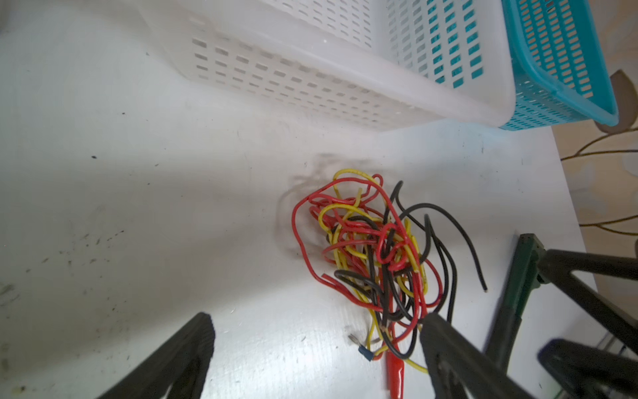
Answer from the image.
So is the white basket at <382, 64> left of the fingers, or right of them?
Right, no doubt.

If the end effector travels 3.8 inches straight along where it's pointed, does it stop short of the white basket at <382, 64>? Return a boolean.
False

Determine the vertical component, in the gripper camera image, of the white basket at <382, 64>'s offset from the gripper's pointing line.
Looks like 3.7 inches up.

